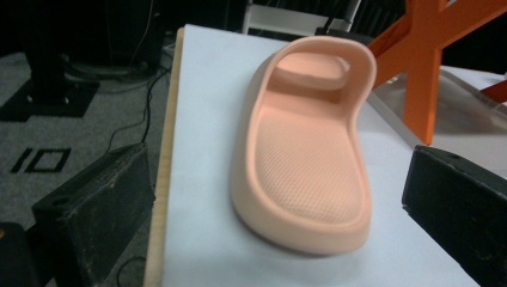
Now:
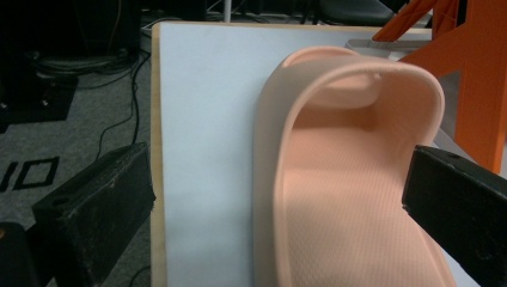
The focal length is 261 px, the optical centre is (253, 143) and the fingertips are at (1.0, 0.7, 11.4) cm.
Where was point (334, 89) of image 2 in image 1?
[309, 73]
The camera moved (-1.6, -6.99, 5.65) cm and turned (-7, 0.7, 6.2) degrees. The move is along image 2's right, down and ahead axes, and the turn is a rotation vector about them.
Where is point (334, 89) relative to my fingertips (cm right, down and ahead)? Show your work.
Match in image 1: (309, 73)
Lens distortion: small
Without the rotation = (309, 73) rotated by (7, -0.7, -6.2) degrees = (298, 32)
Parallax in y = 32 - 89 = -57 px
Pixels from centre = 32 - 143 = -111 px
Depth = (focal length * move down - pixels from centre * move ahead) / parallax = (261 * (-6.99) - (-111) * 5.65) / (-57) = (-1824.39 - (-627.15)) / (-57) = -1197.24 / (-57) = 21.0 cm
Right of the camera = (x - centre x) * depth / focal length = (334 - 253) * 21.0 / 261 = 6.5 cm
Down from the camera = (y - centre y) * depth / focal length = (89 - 143) * 21.0 / 261 = -4.3 cm
Offset = (right, down, depth) - fingertips = (6.5, -4.3, 21.0) - (1.0, 0.7, 11.4) = (5.5, -5.0, 9.6) cm
Between the fingers? no
